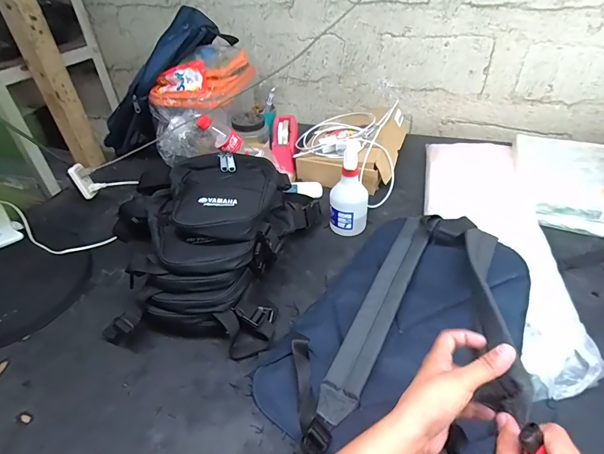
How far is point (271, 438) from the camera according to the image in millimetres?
467

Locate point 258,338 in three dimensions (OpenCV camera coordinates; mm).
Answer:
(-68, 174, 563)

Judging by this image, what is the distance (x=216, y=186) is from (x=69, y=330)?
0.34 m

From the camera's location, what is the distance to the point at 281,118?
1006 mm

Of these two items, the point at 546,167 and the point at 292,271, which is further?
the point at 546,167

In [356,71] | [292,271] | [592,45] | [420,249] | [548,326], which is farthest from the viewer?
[356,71]

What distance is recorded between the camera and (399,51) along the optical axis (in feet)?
3.48

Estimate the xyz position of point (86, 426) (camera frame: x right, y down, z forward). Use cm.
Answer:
(-29.0, 26.8, 48.6)

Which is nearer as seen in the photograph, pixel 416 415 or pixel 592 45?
pixel 416 415

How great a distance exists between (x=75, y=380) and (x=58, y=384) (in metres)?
0.02

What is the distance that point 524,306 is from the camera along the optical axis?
521mm

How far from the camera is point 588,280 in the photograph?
0.64 meters

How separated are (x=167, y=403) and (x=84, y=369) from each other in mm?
154

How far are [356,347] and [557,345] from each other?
10.94 inches

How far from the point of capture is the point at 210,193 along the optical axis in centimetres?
62.2

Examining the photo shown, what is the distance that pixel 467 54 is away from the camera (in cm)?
100.3

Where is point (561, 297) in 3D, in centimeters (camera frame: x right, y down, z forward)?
(40.1, 10.8, 55.6)

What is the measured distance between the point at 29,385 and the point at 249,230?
0.40 metres

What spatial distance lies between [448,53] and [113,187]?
3.176 ft

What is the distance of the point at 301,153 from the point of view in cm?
91.1

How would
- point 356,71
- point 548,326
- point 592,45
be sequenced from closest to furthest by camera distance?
point 548,326, point 592,45, point 356,71

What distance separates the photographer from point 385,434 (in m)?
0.30

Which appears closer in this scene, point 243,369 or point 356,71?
point 243,369
